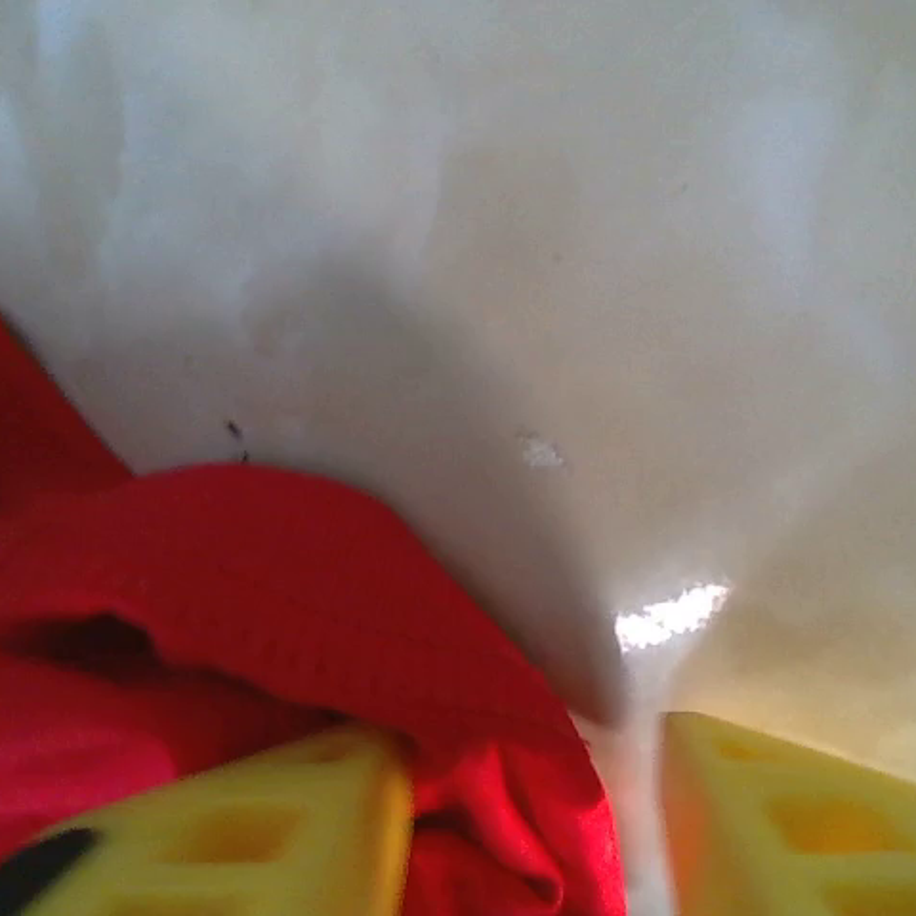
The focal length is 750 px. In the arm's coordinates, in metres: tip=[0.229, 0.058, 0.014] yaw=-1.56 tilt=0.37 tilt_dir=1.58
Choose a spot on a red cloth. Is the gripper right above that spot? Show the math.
Red cloth: at (285, 600)
Spot straight below the gripper: (534, 749)
Gap right in the picture ≈ -0.024 m
Gap up in the picture ≈ 0.026 m
Picture right, in the arm's axes = (cos(yaw), sin(yaw)) = (cos(-1.56), sin(-1.56)) = (0.011, -1.000)
Picture up, in the arm's axes = (-sin(yaw), cos(yaw)) = (1.000, 0.011)
Move = gap right × picture right + gap up × picture up = -0.024 × (0.011, -1.000) + 0.026 × (1.000, 0.011) = (0.026, 0.024) m
Target = tip + move = (0.229, 0.058) + (0.026, 0.024) = (0.255, 0.082) m
Distance to move = √(0.026² + 0.024²) = 0.035 m
Lined up (within 0.02 m)? 0.035 ≥ 0.02, so no
